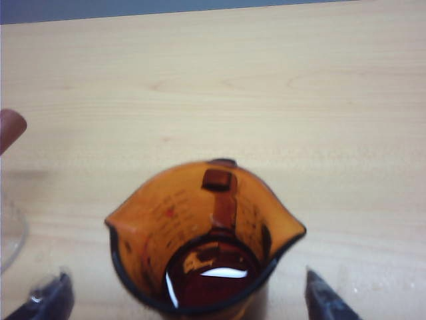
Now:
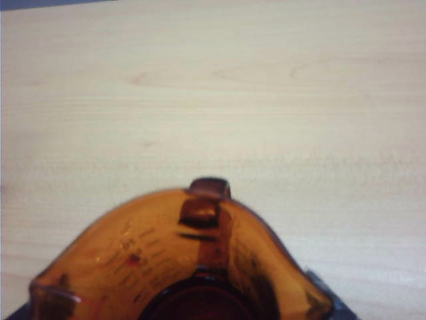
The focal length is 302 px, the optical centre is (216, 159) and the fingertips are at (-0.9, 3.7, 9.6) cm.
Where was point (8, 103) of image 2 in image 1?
[43, 104]
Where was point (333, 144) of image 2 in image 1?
[320, 141]
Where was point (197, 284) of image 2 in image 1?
[211, 241]
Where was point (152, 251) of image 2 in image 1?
[181, 207]
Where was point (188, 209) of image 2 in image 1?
[208, 176]
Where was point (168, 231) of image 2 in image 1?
[194, 192]
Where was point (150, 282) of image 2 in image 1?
[178, 233]
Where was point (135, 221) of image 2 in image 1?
[172, 183]
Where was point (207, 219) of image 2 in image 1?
[222, 183]
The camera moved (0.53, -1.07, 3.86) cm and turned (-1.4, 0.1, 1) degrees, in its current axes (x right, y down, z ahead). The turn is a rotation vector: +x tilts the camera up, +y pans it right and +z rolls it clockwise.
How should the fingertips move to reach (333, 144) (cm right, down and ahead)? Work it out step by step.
In image 1: (320, 141)
Lens distortion: small
Without the rotation = (320, 141) rotated by (1.4, -0.1, -1) degrees = (319, 132)
Disparity in x = 319 - 333 = -14 px
Pixels from centre = 319 - 216 = 103 px
Depth = (focal length * move right - pixels from centre * move ahead) / disparity = (302 * 0.53 - 103 * 3.86) / (-14) = (160.06 - 397.58) / (-14) = -237.52 / (-14) = 17.0 cm
Right of the camera = (x - centre x) * depth / focal length = (333 - 216) * 17.0 / 302 = 6.6 cm
Down from the camera = (y - centre y) * depth / focal length = (144 - 159) * 17.0 / 302 = -0.8 cm
Offset = (right, down, depth) - fingertips = (6.6, -0.8, 17.0) - (-0.9, 3.7, 9.6) = (7.5, -4.5, 7.4) cm
Between the fingers? no
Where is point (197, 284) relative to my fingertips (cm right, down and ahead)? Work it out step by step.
In image 1: (211, 241)
Lens distortion: small
Without the rotation = (211, 241) rotated by (1.4, -0.1, -1) degrees = (212, 233)
Disparity in y = 233 - 284 = -51 px
Pixels from centre = 233 - 159 = 74 px
Depth = (focal length * move down - pixels from centre * move ahead) / disparity = (302 * (-1.07) - 74 * 3.86) / (-51) = (-323.14 - 285.64) / (-51) = -608.78 / (-51) = 11.9 cm
Right of the camera = (x - centre x) * depth / focal length = (197 - 216) * 11.9 / 302 = -0.7 cm
Down from the camera = (y - centre y) * depth / focal length = (284 - 159) * 11.9 / 302 = 4.9 cm
Offset = (right, down, depth) - fingertips = (-0.7, 4.9, 11.9) - (-0.9, 3.7, 9.6) = (0.2, 1.2, 2.3) cm
Between the fingers? no
